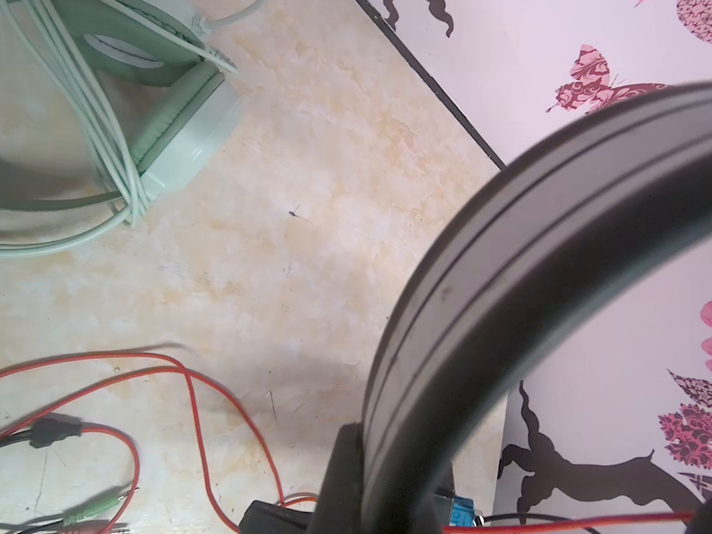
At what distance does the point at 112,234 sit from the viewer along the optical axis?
1.032ft

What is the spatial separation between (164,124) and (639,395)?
807 millimetres

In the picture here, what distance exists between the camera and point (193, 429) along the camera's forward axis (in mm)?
364

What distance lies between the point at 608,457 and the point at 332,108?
71.0cm

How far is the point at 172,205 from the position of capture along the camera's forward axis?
1.127ft

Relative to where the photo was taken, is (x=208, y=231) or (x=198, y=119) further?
(x=208, y=231)

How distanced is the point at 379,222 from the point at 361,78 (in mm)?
182

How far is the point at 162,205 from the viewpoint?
338mm

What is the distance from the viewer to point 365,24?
0.492 m

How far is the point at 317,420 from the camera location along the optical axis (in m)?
0.456

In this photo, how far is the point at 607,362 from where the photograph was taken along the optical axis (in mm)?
718

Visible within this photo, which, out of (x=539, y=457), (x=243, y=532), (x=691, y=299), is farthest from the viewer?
(x=539, y=457)

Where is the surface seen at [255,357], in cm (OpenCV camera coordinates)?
(-10.1, 8.4, 40.2)

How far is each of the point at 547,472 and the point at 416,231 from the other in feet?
1.680

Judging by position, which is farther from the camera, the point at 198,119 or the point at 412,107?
the point at 412,107

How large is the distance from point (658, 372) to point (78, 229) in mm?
843

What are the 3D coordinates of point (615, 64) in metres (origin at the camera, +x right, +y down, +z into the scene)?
(0.383, -0.280, 0.525)

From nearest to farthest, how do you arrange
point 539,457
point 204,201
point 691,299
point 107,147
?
point 107,147 → point 204,201 → point 691,299 → point 539,457

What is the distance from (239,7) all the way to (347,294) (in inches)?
12.61

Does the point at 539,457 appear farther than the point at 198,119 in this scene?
Yes

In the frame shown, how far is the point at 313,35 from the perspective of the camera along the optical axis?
1.439ft

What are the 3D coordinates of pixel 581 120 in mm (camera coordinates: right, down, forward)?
(45, -28, 73)

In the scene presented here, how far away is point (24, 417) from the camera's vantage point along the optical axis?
0.287 meters
